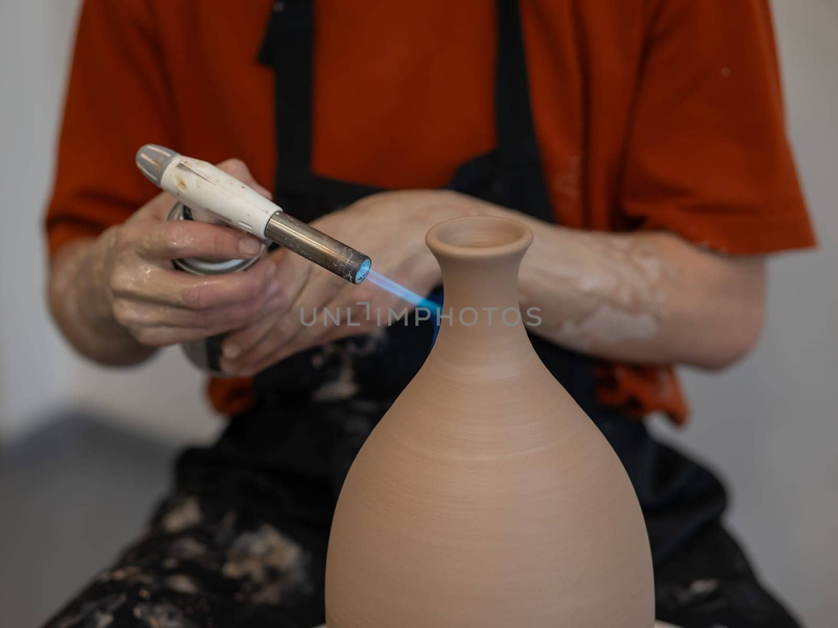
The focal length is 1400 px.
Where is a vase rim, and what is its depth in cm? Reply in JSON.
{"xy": [478, 237], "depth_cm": 86.9}
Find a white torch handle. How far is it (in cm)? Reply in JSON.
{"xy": [207, 189], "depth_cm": 88.7}
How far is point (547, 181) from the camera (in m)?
1.19
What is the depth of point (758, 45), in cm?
111.0
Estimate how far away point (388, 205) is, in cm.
104.1
